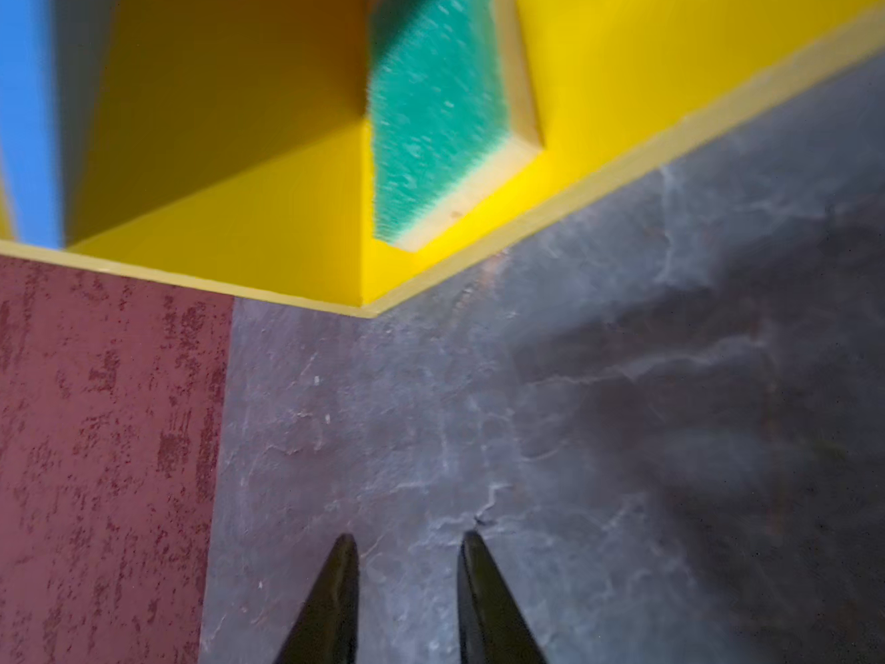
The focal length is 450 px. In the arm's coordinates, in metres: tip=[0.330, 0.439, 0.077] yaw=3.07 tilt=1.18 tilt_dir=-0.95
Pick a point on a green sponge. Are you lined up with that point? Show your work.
Green sponge: at (451, 101)
Going straight down, the gripper lands at: (574, 544)
Offset right in the picture ≈ -0.003 m
Offset up in the picture ≈ 0.124 m
Picture right, in the arm's axes = (cos(yaw), sin(yaw)) = (cos(3.07), sin(3.07)) = (-0.997, 0.072)
Picture up, in the arm's axes = (-sin(yaw), cos(yaw)) = (-0.072, -0.997)
Move = offset right × picture right + offset up × picture up = -0.003 × (-0.997, 0.072) + 0.124 × (-0.072, -0.997) = (-0.006, -0.124) m
Target = tip + move = (0.330, 0.439) + (-0.006, -0.124) = (0.324, 0.315) m
Length of the move = √((-0.006)² + (-0.124)²) = 0.124 m
Lined up (within 0.02 m)? 0.124 ≥ 0.02, so no
